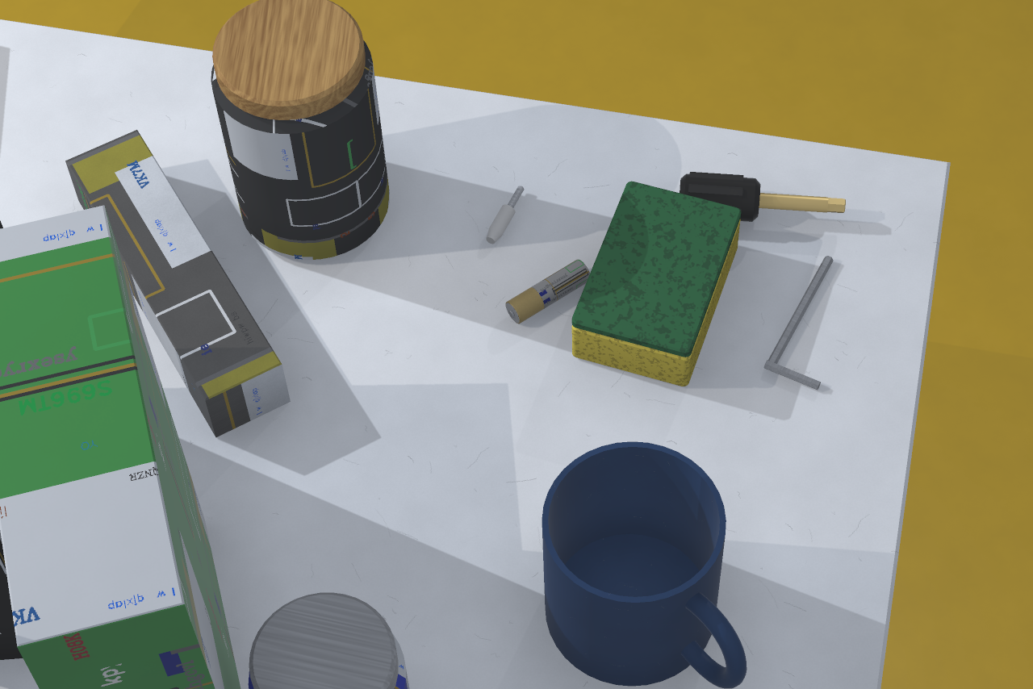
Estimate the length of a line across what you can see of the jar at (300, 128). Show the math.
True size ~ 8.5 cm
Opposite edges: (224, 138), (379, 118)
Size in the image = sqrt((379 - 224)**2 + (138 - 118)**2) = 156 px
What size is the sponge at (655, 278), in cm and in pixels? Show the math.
True size ~ 10.9 cm
Opposite edges: (623, 370), (686, 194)
Size in the image = sqrt((686 - 623)**2 + (370 - 194)**2) = 187 px
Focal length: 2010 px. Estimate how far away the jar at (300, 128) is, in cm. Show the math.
Distance = focal length * true size / size in the image = 2010 * 8.5 / 156 = 109.5 cm
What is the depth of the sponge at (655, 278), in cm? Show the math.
Distance = focal length * true size / size in the image = 2010 * 10.9 / 187 = 117.2 cm
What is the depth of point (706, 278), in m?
1.100
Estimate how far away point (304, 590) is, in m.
1.040
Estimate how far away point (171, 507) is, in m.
0.799
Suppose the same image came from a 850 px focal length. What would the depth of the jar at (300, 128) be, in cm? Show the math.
Distance = focal length * true size / size in the image = 850 * 8.5 / 156 = 46.3 cm
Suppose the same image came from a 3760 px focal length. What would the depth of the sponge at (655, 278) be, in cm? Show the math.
Distance = focal length * true size / size in the image = 3760 * 10.9 / 187 = 219.2 cm
